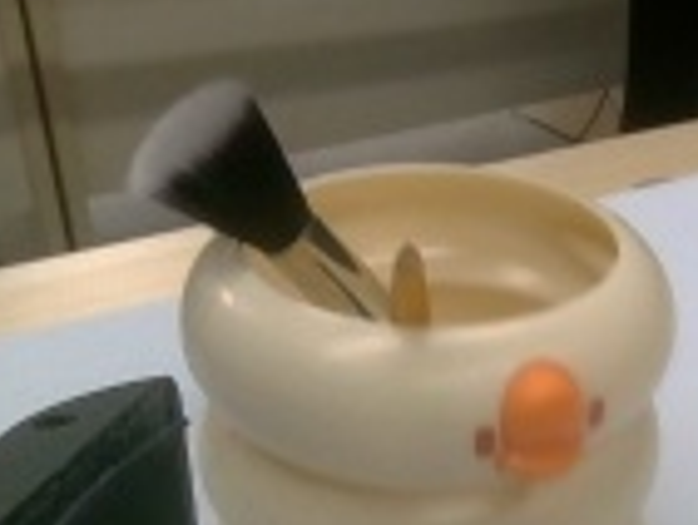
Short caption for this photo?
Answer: Makeup brush in a cream holder
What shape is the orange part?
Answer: It is a rounded, upright oval that bulges outward.
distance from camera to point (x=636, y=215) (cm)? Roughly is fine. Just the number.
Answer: 47
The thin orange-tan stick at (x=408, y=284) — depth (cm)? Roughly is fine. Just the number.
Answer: 19
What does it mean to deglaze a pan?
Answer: Loosening browned bits with liquid
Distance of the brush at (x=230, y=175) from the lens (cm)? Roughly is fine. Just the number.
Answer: 22
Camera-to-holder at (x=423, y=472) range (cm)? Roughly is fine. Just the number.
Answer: 19
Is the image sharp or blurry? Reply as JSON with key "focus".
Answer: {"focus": "blurry"}
